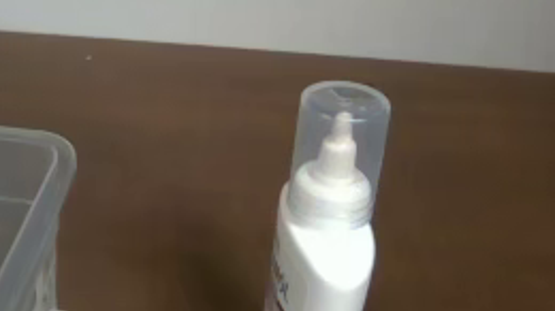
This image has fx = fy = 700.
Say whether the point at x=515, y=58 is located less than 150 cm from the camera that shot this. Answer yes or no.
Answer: yes
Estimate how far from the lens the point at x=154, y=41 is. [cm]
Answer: Close to 62.3 cm.
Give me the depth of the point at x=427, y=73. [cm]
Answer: Approximately 62.5 cm.
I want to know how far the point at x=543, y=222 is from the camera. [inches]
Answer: I'd say 17.8 in.
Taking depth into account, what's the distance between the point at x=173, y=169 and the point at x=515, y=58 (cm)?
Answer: Estimated: 35.6 cm.
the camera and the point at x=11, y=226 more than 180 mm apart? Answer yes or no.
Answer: yes
